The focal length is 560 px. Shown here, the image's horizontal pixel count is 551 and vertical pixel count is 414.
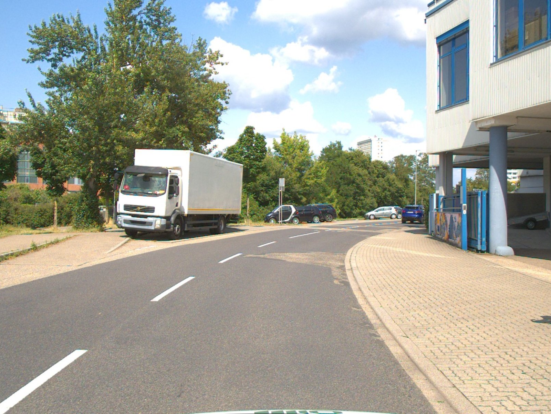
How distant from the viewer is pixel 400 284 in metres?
11.5

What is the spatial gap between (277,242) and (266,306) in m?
15.5

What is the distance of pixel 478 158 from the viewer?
100.0 feet

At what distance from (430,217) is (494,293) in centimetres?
1913

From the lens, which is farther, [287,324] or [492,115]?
[492,115]

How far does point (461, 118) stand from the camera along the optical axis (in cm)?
2477

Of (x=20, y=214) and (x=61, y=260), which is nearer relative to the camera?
(x=61, y=260)

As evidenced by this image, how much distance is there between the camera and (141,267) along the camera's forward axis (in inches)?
526

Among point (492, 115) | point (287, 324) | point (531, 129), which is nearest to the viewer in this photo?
point (287, 324)

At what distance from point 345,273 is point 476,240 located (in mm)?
7945

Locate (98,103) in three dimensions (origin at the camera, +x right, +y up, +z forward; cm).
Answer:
(-735, 408, 2297)

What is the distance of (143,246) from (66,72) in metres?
15.6

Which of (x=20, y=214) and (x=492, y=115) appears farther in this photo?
(x=20, y=214)

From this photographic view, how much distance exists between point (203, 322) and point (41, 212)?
142 ft

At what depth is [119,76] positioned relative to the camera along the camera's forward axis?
23718 millimetres

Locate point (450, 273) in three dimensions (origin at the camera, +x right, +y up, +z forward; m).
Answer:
(4.18, -1.51, 13.33)

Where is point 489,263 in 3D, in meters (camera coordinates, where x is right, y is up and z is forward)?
(5.97, -1.49, 15.61)

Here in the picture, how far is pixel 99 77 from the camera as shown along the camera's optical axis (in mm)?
23099

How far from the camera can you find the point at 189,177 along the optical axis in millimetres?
23146

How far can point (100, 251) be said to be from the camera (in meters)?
17.2

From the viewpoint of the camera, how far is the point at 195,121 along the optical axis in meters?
28.6

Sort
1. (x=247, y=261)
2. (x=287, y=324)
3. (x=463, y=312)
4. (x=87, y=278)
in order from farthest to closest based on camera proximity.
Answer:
(x=247, y=261)
(x=87, y=278)
(x=463, y=312)
(x=287, y=324)

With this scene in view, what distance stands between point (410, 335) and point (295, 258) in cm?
964
